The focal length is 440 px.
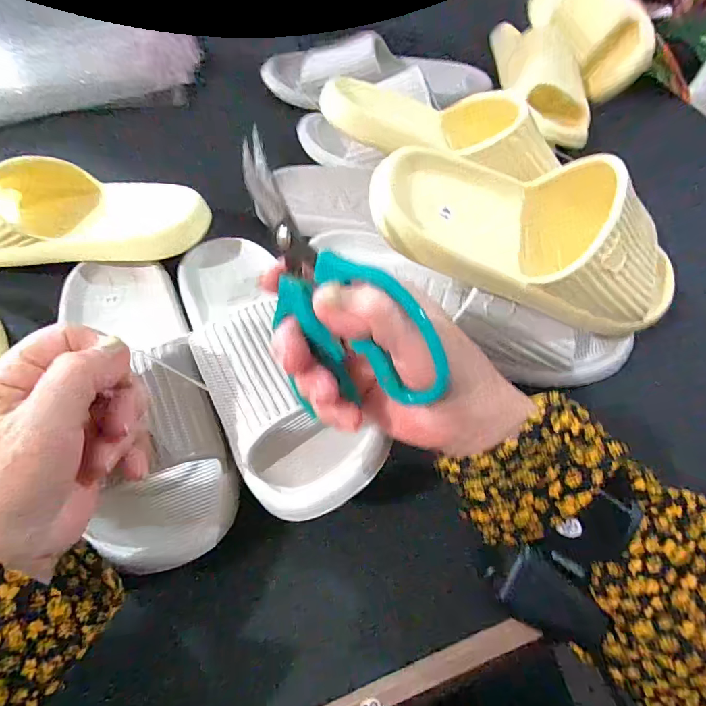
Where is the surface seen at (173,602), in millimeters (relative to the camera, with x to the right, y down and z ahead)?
(-104, 145, 255)

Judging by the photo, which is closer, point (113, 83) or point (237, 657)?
point (237, 657)

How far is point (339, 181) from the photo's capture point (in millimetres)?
440

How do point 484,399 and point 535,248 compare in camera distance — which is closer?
point 484,399

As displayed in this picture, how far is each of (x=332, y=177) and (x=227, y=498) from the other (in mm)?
322

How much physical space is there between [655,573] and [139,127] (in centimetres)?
65.8

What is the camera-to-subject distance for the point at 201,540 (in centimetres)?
25.7

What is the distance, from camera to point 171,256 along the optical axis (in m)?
0.372

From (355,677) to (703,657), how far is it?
0.177 m

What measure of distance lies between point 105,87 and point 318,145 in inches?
10.32

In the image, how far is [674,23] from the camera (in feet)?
3.532

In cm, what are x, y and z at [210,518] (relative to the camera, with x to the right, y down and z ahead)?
(-8.6, 10.0, 26.5)

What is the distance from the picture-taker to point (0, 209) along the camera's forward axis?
0.403 m

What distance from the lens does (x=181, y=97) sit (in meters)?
0.558

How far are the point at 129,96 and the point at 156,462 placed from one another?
0.475 m

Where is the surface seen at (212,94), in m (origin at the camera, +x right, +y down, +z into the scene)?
(-0.186, -0.342, 0.580)

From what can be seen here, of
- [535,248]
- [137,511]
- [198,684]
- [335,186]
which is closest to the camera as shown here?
[198,684]

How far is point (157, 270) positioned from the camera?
0.373m

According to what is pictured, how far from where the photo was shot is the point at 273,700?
24.5 cm

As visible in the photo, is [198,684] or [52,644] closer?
[52,644]

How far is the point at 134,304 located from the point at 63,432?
18.6 cm

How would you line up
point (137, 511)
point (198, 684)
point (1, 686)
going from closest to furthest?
1. point (1, 686)
2. point (198, 684)
3. point (137, 511)

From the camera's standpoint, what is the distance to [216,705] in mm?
240
